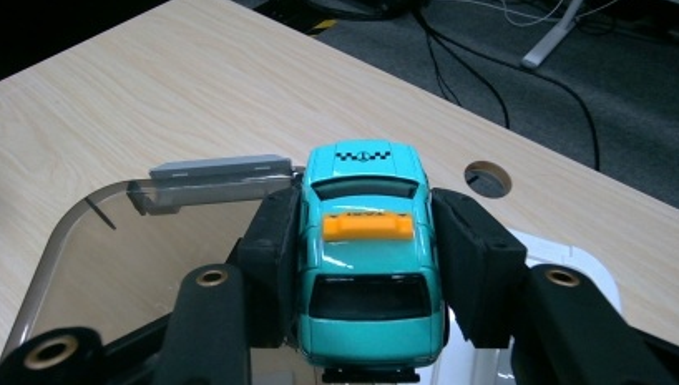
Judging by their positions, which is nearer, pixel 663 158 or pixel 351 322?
pixel 351 322

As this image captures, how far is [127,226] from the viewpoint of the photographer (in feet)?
0.717

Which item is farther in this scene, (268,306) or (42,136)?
(42,136)

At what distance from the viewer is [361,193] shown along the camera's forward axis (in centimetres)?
9.3

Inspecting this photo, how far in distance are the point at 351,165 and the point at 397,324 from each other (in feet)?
0.139

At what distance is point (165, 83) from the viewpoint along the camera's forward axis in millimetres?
454

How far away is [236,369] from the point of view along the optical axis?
4.7cm

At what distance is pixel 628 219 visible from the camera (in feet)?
1.176

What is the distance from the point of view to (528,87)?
1.469m

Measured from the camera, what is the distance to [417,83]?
4.832ft

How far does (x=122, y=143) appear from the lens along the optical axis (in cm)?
39.3

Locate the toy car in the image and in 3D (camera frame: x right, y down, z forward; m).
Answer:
[366,259], at (0.006, 0.015, 0.082)

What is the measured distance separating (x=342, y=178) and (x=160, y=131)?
0.377 m

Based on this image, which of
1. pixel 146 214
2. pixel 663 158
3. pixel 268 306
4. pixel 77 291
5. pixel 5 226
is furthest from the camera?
pixel 663 158

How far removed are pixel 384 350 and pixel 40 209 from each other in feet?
1.314

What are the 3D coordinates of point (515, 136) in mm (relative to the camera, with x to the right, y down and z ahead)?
(204, -65, 420)

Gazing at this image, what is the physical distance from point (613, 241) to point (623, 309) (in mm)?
68

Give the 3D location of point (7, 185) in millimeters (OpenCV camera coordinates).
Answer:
(-337, -8, 359)
